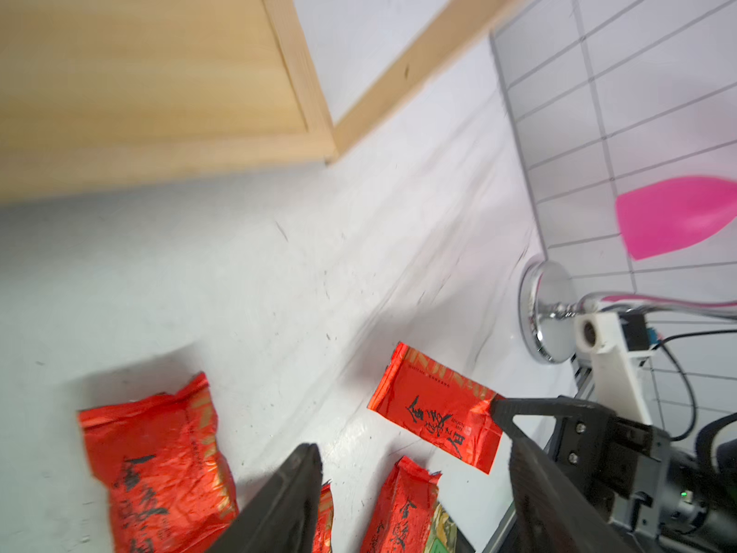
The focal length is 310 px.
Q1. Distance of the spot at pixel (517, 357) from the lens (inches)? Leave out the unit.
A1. 15.8

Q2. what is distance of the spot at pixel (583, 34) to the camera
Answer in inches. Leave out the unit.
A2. 15.5

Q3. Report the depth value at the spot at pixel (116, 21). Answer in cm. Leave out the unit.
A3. 18.7

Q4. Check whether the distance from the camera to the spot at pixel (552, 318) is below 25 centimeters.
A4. nope

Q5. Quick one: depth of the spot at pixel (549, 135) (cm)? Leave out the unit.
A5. 46.1

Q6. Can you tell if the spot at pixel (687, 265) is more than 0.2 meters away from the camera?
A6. yep

